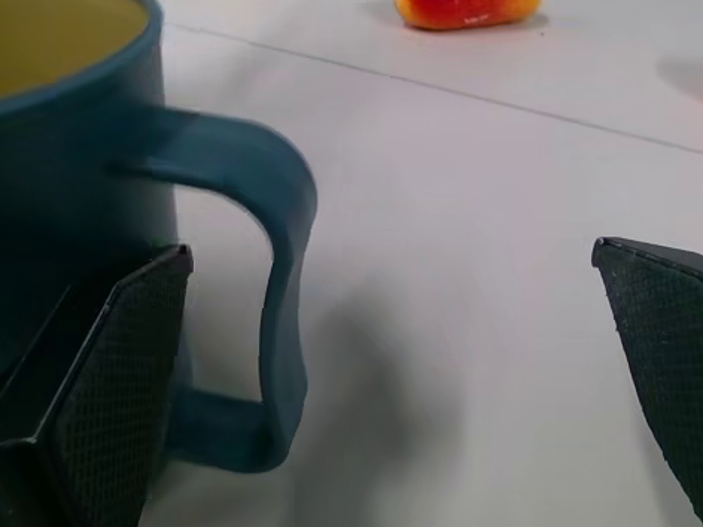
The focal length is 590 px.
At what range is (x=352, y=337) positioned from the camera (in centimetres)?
17.1

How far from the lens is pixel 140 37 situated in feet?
0.279

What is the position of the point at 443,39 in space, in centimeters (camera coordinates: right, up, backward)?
(5.7, 14.1, -36.3)

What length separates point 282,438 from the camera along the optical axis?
0.120 m

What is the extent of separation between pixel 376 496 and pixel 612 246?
0.079m

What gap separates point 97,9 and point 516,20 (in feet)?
1.115

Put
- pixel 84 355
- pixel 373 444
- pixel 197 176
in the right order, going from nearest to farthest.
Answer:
pixel 84 355
pixel 197 176
pixel 373 444

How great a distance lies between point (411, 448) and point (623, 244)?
0.256ft

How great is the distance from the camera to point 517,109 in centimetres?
30.3

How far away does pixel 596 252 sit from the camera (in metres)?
0.106

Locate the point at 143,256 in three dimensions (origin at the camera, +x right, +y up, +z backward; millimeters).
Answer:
(-32, 1, -89)

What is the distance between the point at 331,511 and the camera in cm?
13.3

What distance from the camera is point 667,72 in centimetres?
34.5

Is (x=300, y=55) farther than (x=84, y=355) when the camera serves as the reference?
Yes

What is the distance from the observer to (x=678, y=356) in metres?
0.080

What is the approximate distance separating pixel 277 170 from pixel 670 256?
6.0 centimetres

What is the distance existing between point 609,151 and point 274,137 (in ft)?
0.742

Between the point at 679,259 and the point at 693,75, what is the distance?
0.322 m

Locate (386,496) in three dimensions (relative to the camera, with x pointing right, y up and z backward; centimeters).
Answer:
(0.8, -5.4, -13.8)

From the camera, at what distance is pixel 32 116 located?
6.8 cm

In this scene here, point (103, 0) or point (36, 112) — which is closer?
point (36, 112)

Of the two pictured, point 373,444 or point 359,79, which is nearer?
point 373,444

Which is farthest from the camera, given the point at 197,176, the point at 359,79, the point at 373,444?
the point at 359,79
